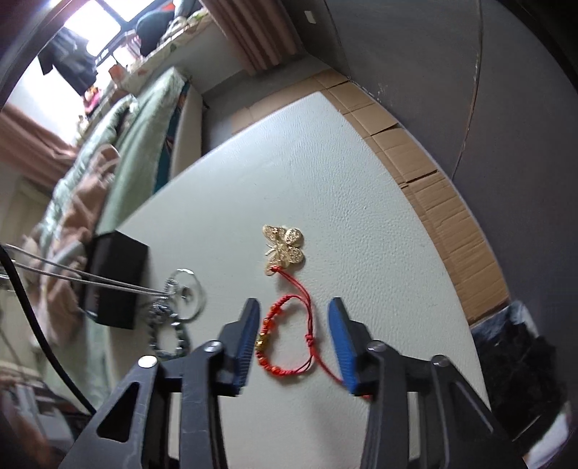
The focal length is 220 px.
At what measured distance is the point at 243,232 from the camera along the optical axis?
19.3 centimetres

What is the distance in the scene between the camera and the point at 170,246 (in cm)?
23.0

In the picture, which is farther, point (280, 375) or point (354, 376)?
point (280, 375)

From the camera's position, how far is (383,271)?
0.13 m

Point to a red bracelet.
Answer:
[285, 339]

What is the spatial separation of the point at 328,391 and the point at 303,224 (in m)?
0.12

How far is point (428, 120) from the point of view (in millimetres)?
487

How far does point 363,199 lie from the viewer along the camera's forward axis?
0.16m

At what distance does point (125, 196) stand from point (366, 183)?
1.679 ft

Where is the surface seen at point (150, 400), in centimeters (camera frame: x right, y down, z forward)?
(-4.5, 4.8, 4.7)

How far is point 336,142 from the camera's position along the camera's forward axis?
0.599 feet

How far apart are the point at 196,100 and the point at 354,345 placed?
4.935ft

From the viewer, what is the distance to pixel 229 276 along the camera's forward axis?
7.20 inches

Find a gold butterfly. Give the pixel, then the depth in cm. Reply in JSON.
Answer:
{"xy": [284, 249], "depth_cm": 16.5}

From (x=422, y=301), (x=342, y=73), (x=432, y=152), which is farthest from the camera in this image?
(x=342, y=73)

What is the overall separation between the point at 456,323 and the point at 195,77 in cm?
179.5

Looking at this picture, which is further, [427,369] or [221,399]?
[221,399]

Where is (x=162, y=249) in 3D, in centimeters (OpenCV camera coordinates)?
(-15.6, 0.1, 23.6)

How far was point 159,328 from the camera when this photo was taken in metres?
0.20
